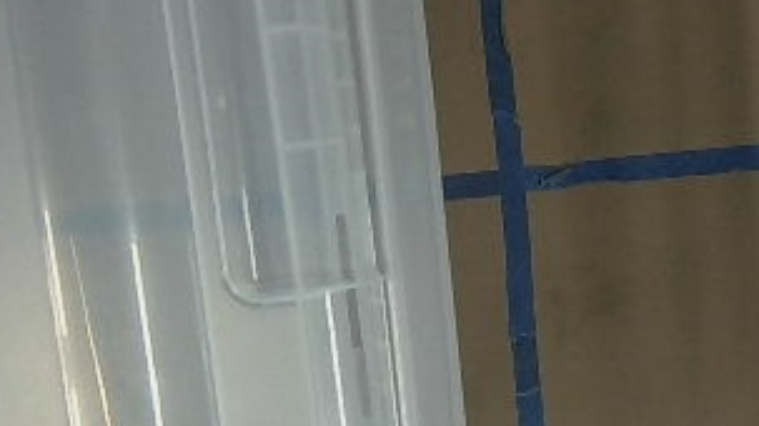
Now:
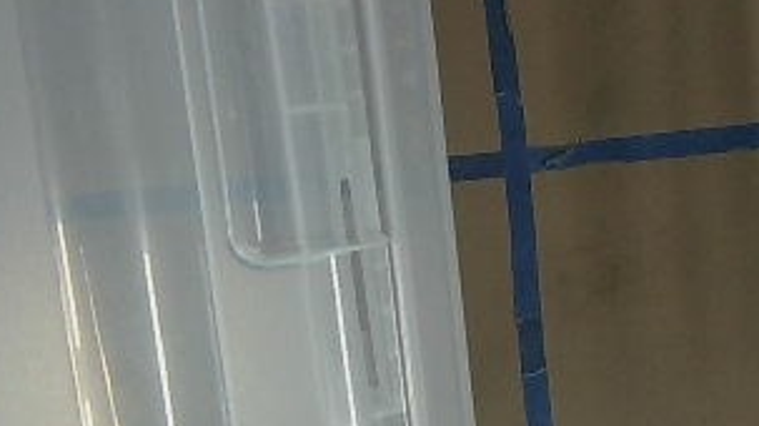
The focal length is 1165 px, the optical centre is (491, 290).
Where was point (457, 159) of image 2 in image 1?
[452, 178]
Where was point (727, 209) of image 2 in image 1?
[723, 230]
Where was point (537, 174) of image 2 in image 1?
[533, 193]
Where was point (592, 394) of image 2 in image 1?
[586, 414]
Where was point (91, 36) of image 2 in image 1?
[85, 54]
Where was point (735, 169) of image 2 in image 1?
[731, 190]
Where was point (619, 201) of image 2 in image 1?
[615, 222]
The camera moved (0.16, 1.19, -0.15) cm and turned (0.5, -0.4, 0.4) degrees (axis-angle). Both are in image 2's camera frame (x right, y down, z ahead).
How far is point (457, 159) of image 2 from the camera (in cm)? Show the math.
In image 1: (452, 178)
Lens distortion: small
Without the rotation = (452, 178) rotated by (-0.5, 0.4, -0.4) degrees = (459, 189)
Parallax in y = 189 − 159 = 30 px
Pixels from centre = 189 − 290 = -101 px
Depth = (focal length × move down − pixels from centre × move ahead) / parallax = (1165 × 1.19 − (-101) × (-0.15)) / 30 = (1386.35 − 15.15) / 30 = 1371.2 / 30 = 45.7 cm
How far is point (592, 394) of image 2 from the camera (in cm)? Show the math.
In image 1: (586, 414)
Lens distortion: small
Without the rotation = (586, 414) rotated by (-0.5, 0.4, -0.4) degrees = (595, 424)
Parallax in y = 424 − 394 = 30 px
Pixels from centre = 424 − 290 = 134 px
Depth = (focal length × move down − pixels from centre × move ahead) / parallax = (1165 × 1.19 − 134 × (-0.15)) / 30 = (1386.35 − (-20.1)) / 30 = 1406.45 / 30 = 46.9 cm
